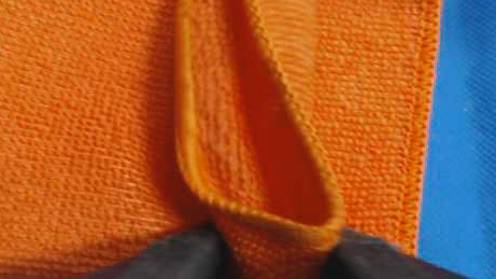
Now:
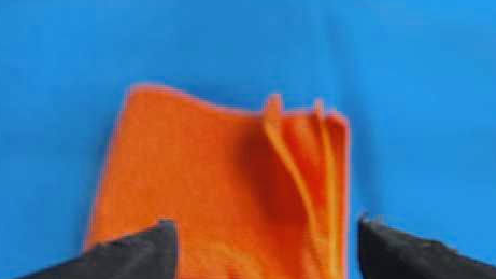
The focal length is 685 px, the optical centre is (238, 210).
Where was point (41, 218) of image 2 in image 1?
out of view
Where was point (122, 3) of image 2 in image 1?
out of view
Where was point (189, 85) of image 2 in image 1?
out of view
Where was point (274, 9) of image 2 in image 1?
out of view
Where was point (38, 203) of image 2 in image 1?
out of view
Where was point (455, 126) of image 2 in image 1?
out of view
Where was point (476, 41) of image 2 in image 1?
out of view
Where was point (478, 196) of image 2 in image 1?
out of view
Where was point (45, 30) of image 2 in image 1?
out of view
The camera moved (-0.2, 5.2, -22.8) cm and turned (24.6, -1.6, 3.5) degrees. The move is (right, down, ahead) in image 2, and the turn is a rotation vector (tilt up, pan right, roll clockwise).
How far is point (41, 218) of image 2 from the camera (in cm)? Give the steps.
In image 1: out of view, so can't triangulate
Depth by eye ≈ 41.1 cm
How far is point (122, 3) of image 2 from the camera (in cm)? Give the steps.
In image 1: out of view, so can't triangulate
Depth by eye ≈ 52.1 cm
